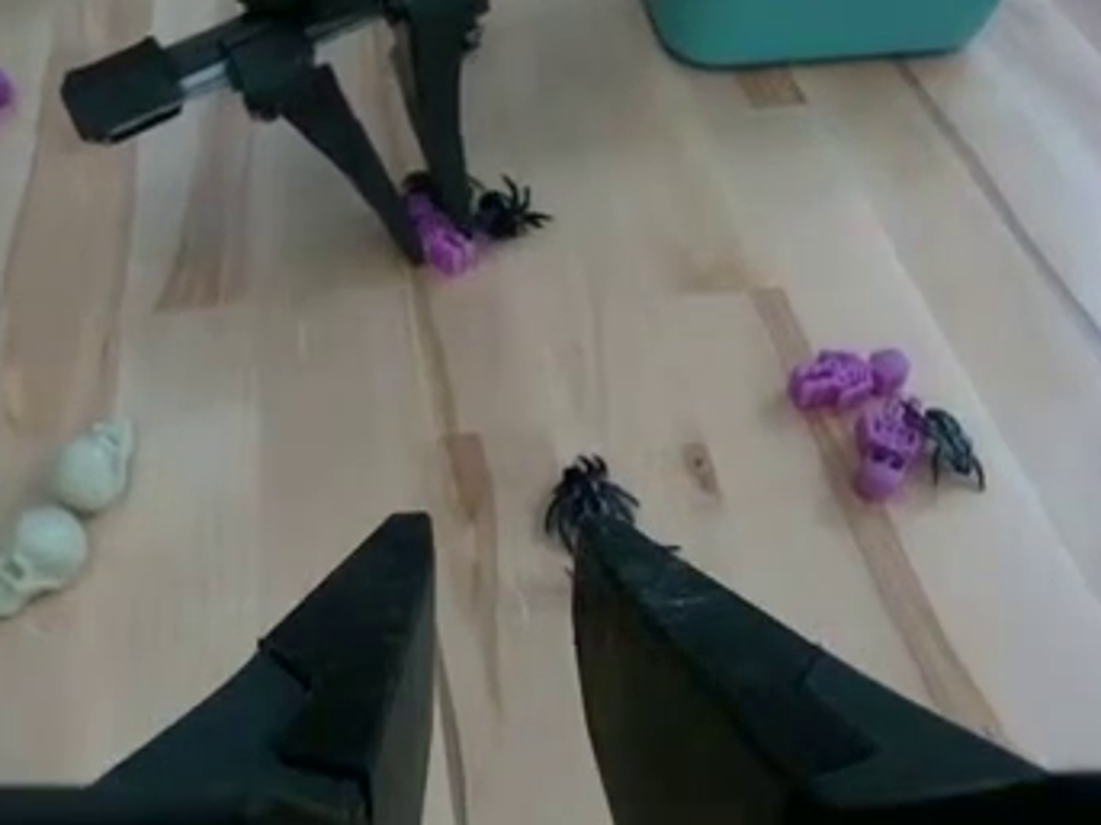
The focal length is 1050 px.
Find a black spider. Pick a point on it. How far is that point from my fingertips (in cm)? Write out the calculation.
Where the fingertips would meet: at (529, 577), depth ≈ 10.9 cm
Black spider: at (589, 495), depth ≈ 29.4 cm
Ahead = object depth − fingertip depth = 29.4 − 10.9 = 18.5 cm
Right of the fingertips ≈ 3.4 cm
Down from the fingertips ≈ 0.9 cm
Total distance = √(ahead² + right² + down²) = √(18.5² + 3.4² + 0.9²) = 18.8 cm
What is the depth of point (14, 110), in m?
0.420
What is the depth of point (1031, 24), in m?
0.442
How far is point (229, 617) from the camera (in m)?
0.275
